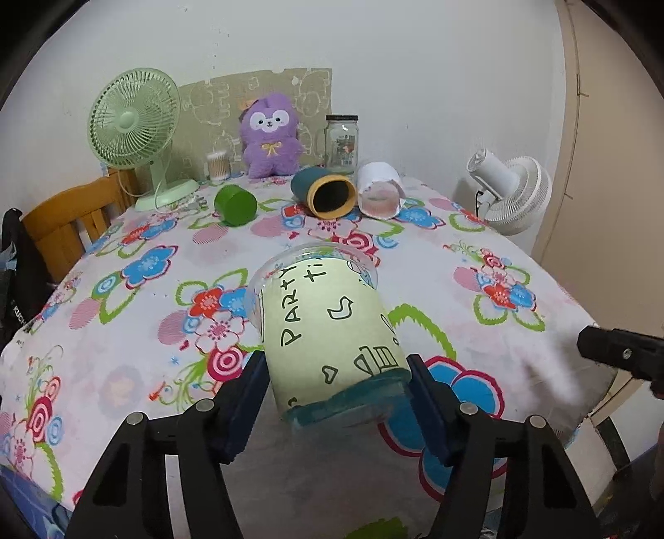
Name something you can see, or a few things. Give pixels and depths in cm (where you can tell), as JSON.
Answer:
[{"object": "glass jar", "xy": [340, 140]}, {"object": "green fan", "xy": [133, 124]}, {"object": "purple plush", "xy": [272, 135], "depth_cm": 48.2}, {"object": "flowered tablecloth", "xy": [477, 231], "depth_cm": 31.7}, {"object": "white cup", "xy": [380, 191], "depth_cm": 30.7}, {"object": "green cup", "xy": [235, 203], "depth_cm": 30.6}]

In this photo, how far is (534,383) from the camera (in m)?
0.133

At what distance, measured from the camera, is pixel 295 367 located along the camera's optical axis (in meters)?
0.088

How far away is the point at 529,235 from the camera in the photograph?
964 millimetres

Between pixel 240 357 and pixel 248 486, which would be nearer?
pixel 248 486

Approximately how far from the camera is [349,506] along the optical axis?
0.089 metres

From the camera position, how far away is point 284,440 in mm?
118

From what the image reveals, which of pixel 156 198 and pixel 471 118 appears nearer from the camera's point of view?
pixel 156 198

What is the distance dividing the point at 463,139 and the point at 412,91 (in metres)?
0.247

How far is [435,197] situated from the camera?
427 mm

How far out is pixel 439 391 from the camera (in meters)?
0.082

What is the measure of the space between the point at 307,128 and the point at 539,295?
63.3cm

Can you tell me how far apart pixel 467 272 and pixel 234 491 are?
26.5 centimetres

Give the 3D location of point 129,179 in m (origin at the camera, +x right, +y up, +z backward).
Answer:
(-0.549, 0.294, -0.469)

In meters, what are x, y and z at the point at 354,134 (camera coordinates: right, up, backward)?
(0.045, 0.344, -0.489)

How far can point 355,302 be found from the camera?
10.1 cm

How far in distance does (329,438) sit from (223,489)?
8.4cm

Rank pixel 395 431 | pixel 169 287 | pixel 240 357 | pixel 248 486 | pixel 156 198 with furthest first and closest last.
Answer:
pixel 156 198 > pixel 169 287 > pixel 240 357 > pixel 395 431 > pixel 248 486
